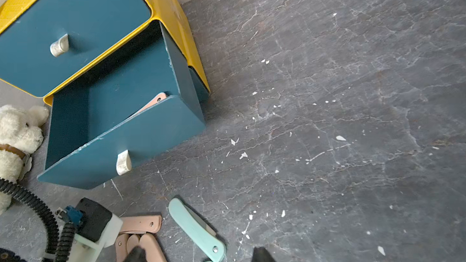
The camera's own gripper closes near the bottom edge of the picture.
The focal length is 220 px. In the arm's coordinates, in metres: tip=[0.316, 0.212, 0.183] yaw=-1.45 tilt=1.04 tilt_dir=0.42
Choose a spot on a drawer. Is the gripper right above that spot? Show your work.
Drawer: pixel (93, 6)
Spot straight below the gripper: (274, 259)
Error right in the image ≈ -0.102 m
Error up in the image ≈ 0.196 m
Image right, in the arm's axes = (cos(yaw), sin(yaw)) = (cos(-1.45), sin(-1.45)) = (0.121, -0.993)
Image up, in the arm's axes = (-sin(yaw), cos(yaw)) = (0.993, 0.121)
Move = error right × image right + error up × image up = -0.102 × (0.121, -0.993) + 0.196 × (0.993, 0.121) = (0.182, 0.125) m
New position = tip + move = (0.316, 0.212) + (0.182, 0.125) = (0.498, 0.337) m
Length of the move = √(0.182² + 0.125²) = 0.221 m
Lined up (within 0.02 m)? 0.221 ≥ 0.02, so no
